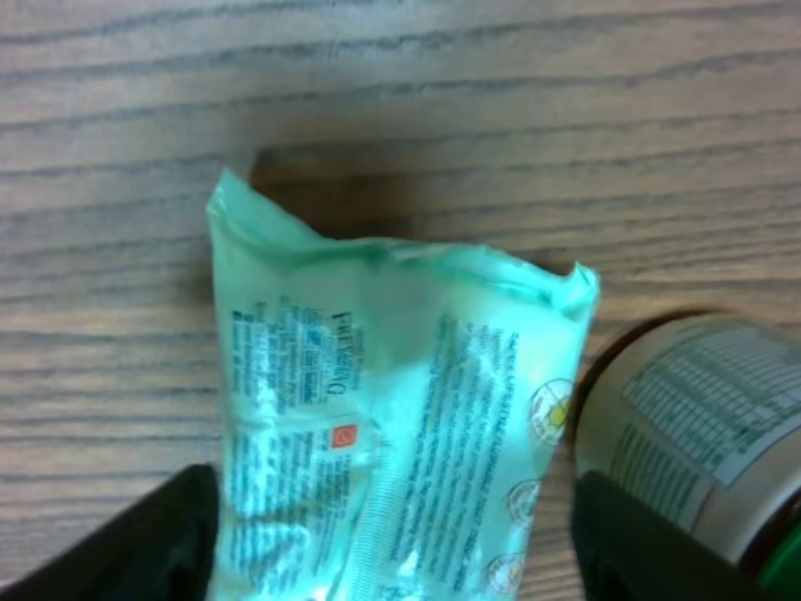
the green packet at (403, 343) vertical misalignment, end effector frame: 2.1 centimetres up
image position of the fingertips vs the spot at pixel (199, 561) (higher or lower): higher
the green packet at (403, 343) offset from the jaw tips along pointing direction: 1.8 centimetres
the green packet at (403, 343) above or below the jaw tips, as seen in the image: above
